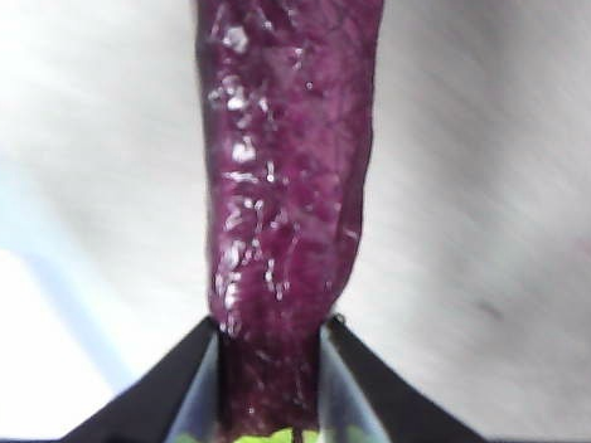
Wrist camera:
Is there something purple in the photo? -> yes
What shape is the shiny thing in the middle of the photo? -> long and narrow
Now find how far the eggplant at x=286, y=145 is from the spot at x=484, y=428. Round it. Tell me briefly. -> About 5 in, straight-line.
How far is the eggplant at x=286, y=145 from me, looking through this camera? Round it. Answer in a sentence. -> The camera is 4 in from the eggplant at x=286, y=145.
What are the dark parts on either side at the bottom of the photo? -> gripper fingers
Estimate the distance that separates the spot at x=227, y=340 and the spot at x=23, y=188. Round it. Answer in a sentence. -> The distance is about 7 in.
